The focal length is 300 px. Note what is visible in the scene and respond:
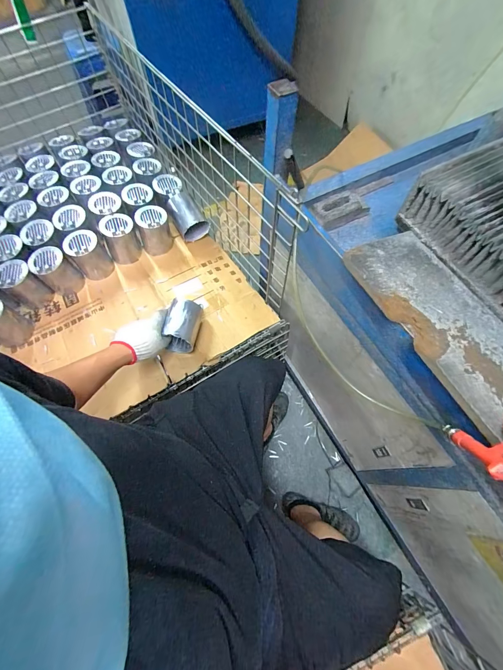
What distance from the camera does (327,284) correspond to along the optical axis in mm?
636

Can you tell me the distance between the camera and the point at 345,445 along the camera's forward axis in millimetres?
1003

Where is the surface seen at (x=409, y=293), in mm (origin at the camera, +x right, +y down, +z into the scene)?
(264, -69, 494)

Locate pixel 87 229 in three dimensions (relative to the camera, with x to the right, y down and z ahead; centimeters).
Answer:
(-44.8, -28.7, 80.8)

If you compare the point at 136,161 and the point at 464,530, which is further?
the point at 136,161

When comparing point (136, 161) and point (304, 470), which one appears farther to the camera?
point (304, 470)

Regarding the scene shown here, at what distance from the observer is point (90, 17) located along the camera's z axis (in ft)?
2.764

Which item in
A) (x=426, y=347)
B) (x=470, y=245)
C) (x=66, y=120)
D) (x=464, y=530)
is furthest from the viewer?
(x=66, y=120)

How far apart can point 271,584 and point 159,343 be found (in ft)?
1.617

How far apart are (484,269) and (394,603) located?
2.022 ft

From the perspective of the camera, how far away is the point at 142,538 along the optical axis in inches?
10.43

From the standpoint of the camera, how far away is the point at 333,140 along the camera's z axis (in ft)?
6.347

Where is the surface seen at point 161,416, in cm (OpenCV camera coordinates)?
(-17.6, 15.8, 57.6)

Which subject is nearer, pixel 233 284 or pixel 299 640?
pixel 299 640

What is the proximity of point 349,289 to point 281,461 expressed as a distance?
81.2cm

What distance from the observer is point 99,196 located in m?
0.851

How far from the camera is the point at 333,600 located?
0.503 meters

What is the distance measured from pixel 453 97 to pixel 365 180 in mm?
1042

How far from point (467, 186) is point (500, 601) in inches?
31.77

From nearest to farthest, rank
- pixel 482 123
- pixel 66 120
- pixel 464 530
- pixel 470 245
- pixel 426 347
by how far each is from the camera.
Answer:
pixel 426 347 → pixel 470 245 → pixel 464 530 → pixel 482 123 → pixel 66 120

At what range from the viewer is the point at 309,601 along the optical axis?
0.485m

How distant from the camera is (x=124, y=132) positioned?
100.5cm

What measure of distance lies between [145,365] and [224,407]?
0.248 metres
